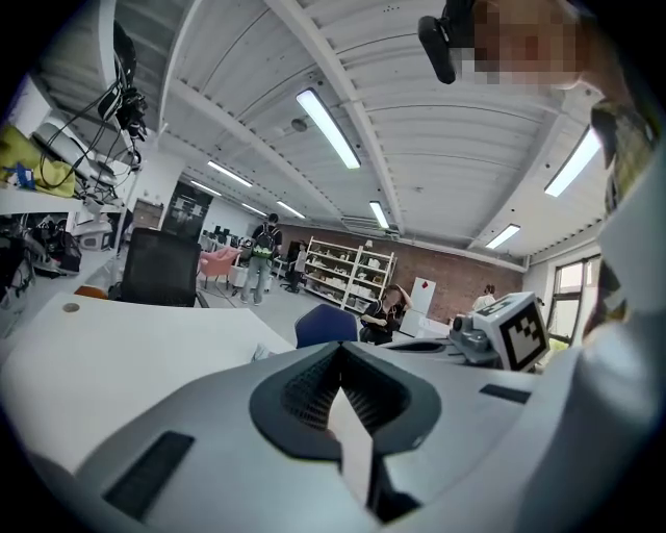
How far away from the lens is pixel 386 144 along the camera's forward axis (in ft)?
6.023

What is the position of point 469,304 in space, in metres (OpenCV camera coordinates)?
(3.645, 1.093, 3.455)

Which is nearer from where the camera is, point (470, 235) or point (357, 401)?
point (357, 401)

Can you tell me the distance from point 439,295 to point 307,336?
166.11 inches

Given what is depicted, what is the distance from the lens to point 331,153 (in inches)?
93.98

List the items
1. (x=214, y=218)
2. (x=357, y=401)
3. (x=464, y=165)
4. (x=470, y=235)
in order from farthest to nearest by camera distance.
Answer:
(x=214, y=218), (x=470, y=235), (x=464, y=165), (x=357, y=401)

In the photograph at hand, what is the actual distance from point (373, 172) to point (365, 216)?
205.1cm

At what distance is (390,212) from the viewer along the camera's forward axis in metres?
3.876

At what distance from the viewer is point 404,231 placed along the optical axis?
15.176 ft

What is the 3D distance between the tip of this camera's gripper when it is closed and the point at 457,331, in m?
0.144

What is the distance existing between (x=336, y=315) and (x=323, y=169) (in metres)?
2.956

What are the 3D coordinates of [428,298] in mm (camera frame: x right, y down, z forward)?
(2387, 877, 3686)

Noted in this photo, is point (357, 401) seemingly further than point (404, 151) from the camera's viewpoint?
No

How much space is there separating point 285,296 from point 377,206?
3.130m

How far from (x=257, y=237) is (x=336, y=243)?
301.9 centimetres

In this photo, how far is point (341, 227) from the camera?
5243 millimetres

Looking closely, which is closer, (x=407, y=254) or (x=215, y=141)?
(x=215, y=141)

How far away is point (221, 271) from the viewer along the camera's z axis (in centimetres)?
273.8

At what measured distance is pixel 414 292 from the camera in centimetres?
387.7

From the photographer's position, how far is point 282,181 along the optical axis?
3.792m

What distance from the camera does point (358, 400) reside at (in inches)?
2.99

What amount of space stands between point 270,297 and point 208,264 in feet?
5.057

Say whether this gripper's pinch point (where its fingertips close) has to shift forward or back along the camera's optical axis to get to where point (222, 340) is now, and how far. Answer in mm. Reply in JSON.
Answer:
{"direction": "forward", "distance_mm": 296}

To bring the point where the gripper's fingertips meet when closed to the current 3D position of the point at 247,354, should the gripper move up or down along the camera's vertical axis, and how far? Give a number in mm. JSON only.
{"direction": "down", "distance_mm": 218}

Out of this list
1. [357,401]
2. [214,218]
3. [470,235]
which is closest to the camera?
[357,401]

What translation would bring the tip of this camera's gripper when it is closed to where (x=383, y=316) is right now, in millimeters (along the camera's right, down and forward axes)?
(646, 671, 1944)

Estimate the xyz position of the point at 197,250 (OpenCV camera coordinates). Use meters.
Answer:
(-0.963, -0.098, 0.883)
